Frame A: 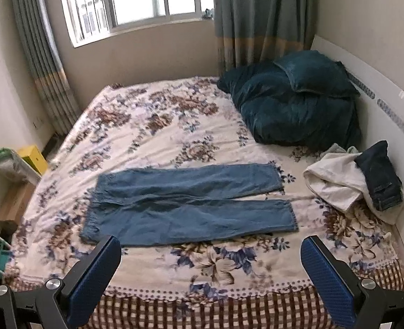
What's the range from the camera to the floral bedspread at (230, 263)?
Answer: Approx. 2.1 ft
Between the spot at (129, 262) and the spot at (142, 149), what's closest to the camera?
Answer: The spot at (129, 262)
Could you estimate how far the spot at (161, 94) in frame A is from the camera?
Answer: Approx. 4.9 ft
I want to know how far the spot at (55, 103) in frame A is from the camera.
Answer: Approx. 6.0 ft
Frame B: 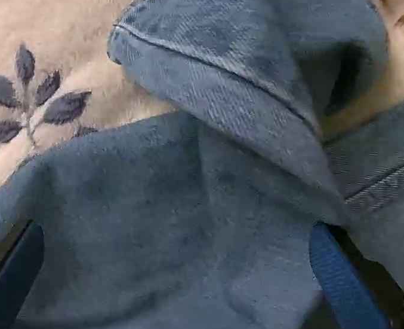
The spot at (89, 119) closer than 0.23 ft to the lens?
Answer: No
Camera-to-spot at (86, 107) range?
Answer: Approx. 0.5 ft
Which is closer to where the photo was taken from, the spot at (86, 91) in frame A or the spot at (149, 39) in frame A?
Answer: The spot at (149, 39) in frame A
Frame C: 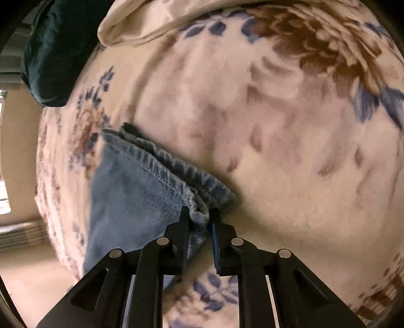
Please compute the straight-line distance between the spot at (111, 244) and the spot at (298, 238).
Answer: Approx. 0.7 ft
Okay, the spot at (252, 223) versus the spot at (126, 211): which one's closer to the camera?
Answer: The spot at (252, 223)
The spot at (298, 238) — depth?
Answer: Approx. 0.3 ft
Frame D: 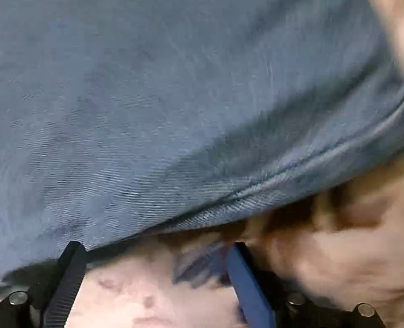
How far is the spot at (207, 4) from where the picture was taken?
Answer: Approx. 0.3 ft
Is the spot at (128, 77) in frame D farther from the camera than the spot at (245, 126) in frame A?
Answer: No
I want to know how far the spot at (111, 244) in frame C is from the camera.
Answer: Approx. 0.5 ft
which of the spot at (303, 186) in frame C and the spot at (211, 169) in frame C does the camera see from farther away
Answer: The spot at (211, 169) in frame C
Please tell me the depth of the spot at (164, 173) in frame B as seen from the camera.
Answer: Approx. 0.5 ft
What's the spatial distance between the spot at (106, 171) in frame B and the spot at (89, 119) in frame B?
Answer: Approx. 0.1 ft
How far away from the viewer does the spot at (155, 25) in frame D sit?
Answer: Approx. 0.4 ft
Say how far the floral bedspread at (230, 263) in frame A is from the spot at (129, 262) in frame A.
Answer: Approx. 1.1 ft
